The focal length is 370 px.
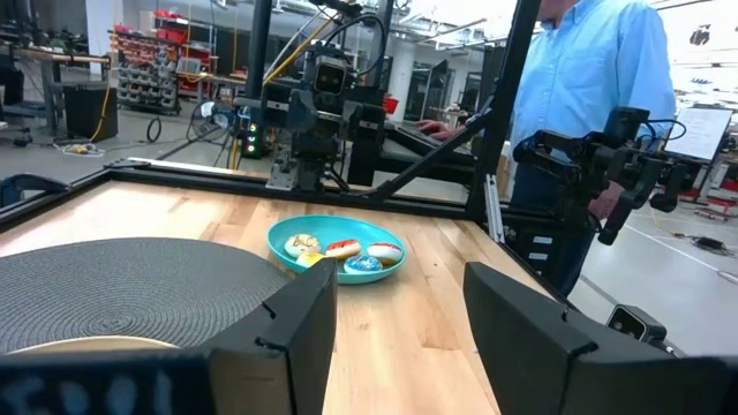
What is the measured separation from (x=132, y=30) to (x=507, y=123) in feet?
15.427

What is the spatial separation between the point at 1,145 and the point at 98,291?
3.738m

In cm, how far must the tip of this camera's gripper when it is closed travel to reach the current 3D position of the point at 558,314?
4.5

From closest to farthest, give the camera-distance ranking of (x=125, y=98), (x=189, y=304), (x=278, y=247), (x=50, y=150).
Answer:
(x=189, y=304), (x=278, y=247), (x=50, y=150), (x=125, y=98)

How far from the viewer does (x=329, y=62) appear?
53.5cm

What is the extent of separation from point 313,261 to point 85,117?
158.34 inches

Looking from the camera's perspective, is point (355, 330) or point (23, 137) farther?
point (23, 137)

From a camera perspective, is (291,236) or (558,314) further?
(291,236)

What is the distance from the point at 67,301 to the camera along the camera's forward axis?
34.7 cm

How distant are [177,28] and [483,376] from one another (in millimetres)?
4836

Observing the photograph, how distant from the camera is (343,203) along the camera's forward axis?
0.758m

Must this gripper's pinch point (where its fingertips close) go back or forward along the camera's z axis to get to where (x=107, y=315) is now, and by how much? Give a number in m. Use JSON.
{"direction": "forward", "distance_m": 0.234}

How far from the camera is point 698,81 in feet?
11.180

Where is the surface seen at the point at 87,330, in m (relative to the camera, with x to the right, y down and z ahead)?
(-0.250, 0.104, 0.323)

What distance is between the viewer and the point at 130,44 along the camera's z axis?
13.266 ft

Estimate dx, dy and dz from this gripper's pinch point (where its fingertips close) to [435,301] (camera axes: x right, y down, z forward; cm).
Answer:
(7.2, 9.9, 37.8)

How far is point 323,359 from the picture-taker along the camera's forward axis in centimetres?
8.6

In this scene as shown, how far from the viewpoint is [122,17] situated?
13.194 feet

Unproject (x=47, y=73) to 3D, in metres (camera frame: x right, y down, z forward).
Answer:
(-3.026, -1.288, 3.447)

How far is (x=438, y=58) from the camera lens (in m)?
3.884

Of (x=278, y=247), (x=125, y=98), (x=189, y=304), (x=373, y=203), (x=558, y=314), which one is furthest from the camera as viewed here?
(x=125, y=98)

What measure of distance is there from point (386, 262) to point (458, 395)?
22.4 centimetres

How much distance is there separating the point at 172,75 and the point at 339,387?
15.728 ft

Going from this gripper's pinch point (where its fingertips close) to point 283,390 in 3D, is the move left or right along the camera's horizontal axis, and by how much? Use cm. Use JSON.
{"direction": "left", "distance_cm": 2.4}

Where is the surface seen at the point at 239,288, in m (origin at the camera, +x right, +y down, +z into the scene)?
(-0.153, 0.089, 0.429)

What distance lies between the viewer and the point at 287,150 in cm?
72.9

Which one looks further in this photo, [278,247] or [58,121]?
[58,121]
